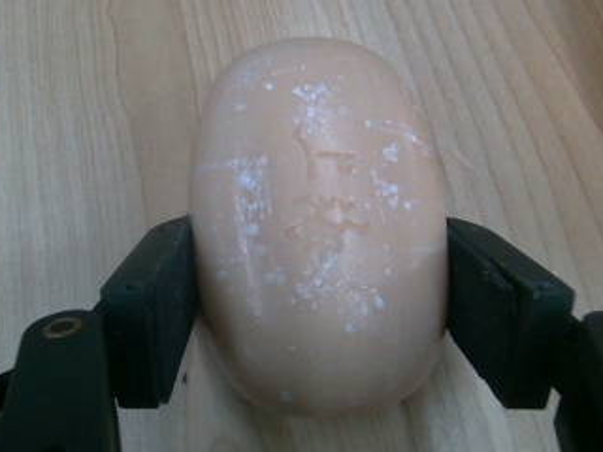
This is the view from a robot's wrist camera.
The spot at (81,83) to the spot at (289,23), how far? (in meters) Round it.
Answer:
0.07 meters.
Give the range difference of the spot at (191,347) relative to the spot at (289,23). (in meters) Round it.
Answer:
-0.03 meters.
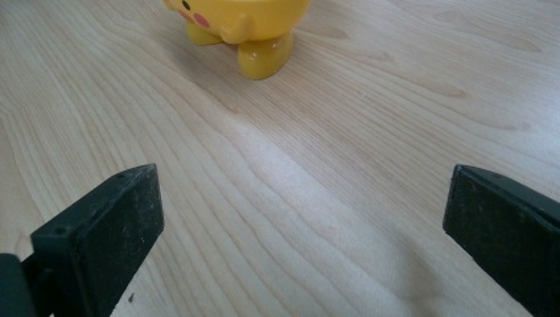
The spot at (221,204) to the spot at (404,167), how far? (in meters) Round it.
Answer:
0.09 meters.
